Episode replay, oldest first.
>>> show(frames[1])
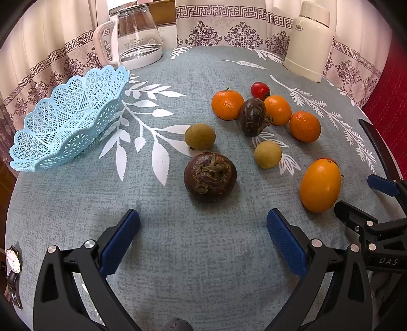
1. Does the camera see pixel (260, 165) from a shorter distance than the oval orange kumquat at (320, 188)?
no
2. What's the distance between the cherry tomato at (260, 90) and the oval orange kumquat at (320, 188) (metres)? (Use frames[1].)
0.163
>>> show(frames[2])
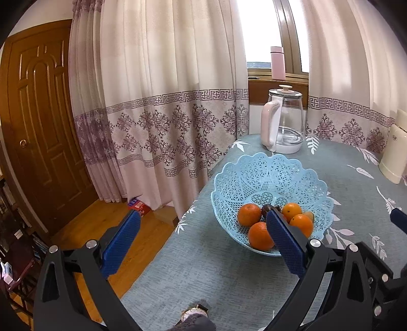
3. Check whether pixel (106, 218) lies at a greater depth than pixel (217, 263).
yes
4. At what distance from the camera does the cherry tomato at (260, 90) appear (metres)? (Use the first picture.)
0.198
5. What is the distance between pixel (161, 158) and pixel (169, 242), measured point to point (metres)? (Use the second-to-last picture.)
0.078
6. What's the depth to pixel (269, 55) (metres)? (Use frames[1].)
0.391
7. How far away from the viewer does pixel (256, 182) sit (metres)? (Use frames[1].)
0.130
